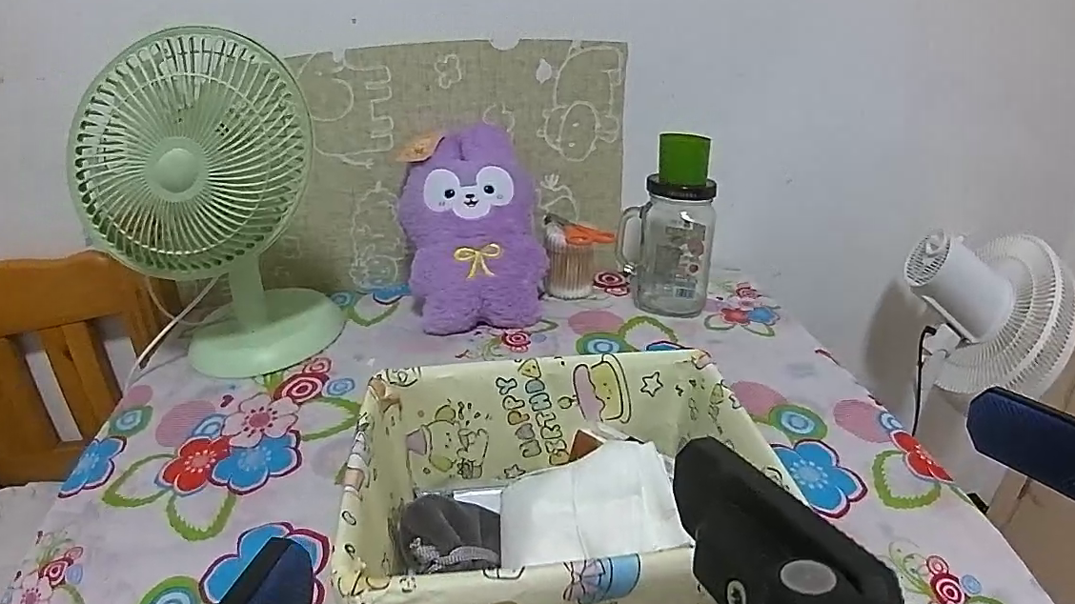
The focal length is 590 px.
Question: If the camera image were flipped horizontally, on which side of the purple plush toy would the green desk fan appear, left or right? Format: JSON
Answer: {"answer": "right"}

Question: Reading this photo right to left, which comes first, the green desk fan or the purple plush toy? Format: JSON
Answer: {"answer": "the purple plush toy"}

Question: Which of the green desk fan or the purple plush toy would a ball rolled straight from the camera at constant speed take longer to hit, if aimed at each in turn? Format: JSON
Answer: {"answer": "the purple plush toy"}

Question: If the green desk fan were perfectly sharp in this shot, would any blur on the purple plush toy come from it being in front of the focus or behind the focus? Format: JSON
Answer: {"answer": "behind the focus"}

